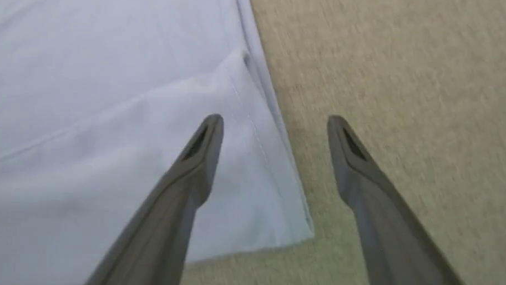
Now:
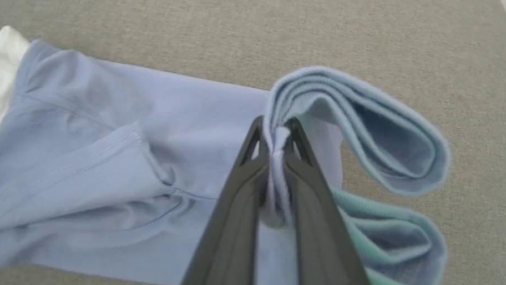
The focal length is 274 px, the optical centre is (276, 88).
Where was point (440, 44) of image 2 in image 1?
out of view
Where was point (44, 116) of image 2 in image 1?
out of view
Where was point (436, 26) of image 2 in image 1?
out of view
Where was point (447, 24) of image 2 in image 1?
out of view
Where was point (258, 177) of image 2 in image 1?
on the gripper
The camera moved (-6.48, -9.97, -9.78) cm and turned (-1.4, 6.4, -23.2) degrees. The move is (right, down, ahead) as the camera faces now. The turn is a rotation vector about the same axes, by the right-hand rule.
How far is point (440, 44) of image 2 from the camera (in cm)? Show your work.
In image 1: out of view, so can't triangulate
Depth ≈ 33.9 cm
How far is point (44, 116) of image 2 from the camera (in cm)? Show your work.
In image 1: out of view, so can't triangulate
Depth ≈ 20.9 cm
